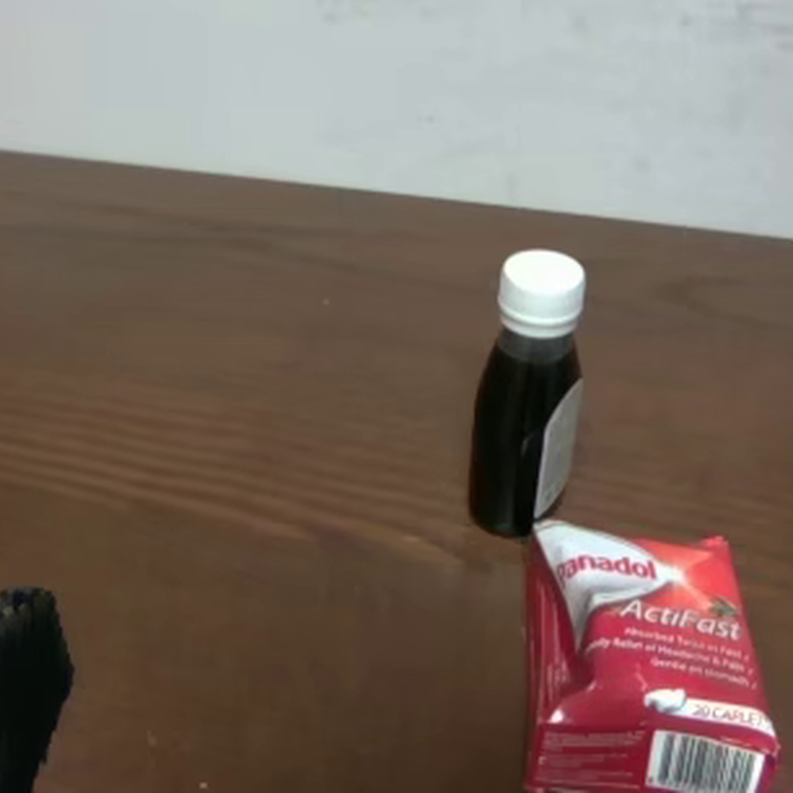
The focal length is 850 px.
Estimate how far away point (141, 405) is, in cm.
40.5
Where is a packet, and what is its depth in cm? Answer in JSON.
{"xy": [649, 701], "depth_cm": 23.7}
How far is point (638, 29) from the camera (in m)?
0.546
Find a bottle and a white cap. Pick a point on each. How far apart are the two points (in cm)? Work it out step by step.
Bottle: at (527, 408), depth ~ 31.1 cm
White cap: at (545, 278), depth ~ 29.5 cm
Gap across the image ~ 4.7 cm
Depth gap = 31.1 - 29.5 = 1.6 cm
Straight-line distance = sqrt(gap across the image**2 + depth gap**2) = sqrt(4.7**2 + 1.6**2) = 5.0 cm
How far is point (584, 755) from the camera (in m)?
0.243
